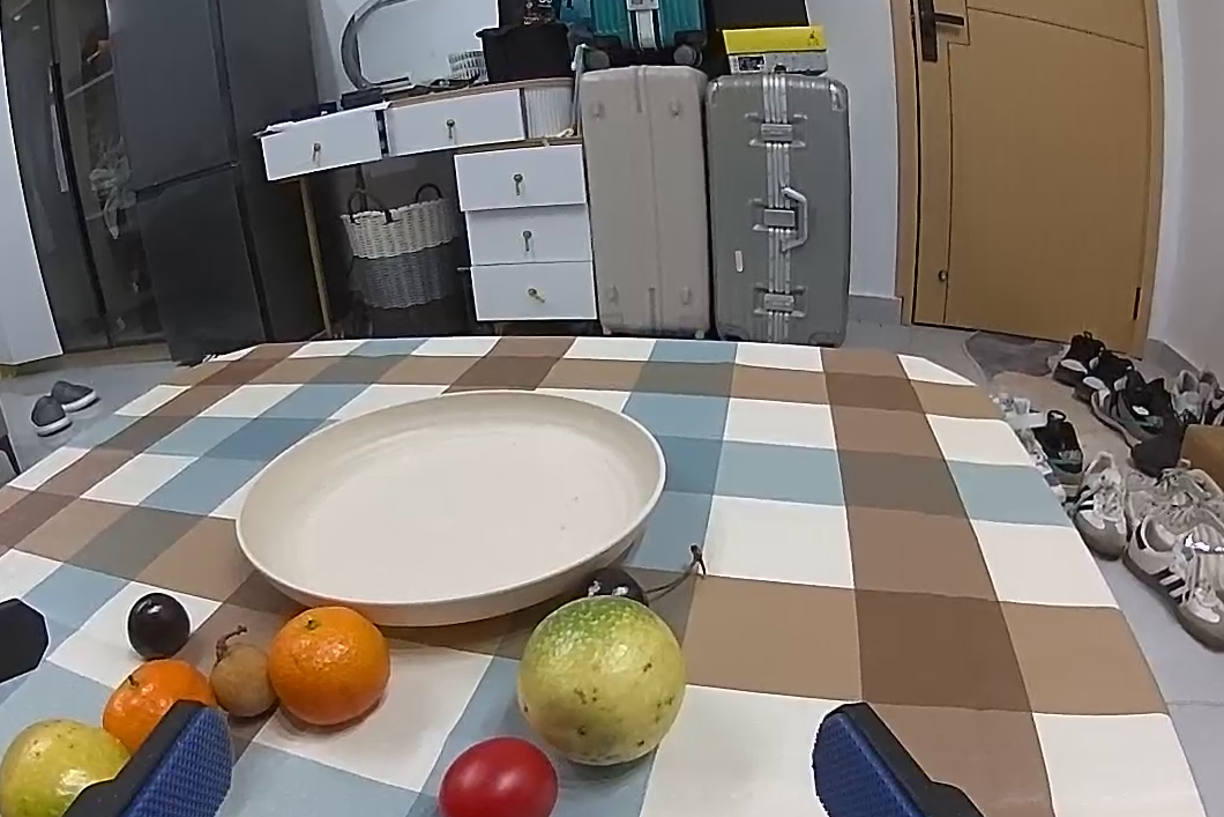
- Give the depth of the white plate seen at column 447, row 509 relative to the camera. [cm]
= 38.1
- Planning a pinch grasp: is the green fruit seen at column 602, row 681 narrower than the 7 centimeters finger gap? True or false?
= True.
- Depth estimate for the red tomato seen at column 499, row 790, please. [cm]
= 19.1
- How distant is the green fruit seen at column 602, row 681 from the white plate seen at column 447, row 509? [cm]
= 19.7
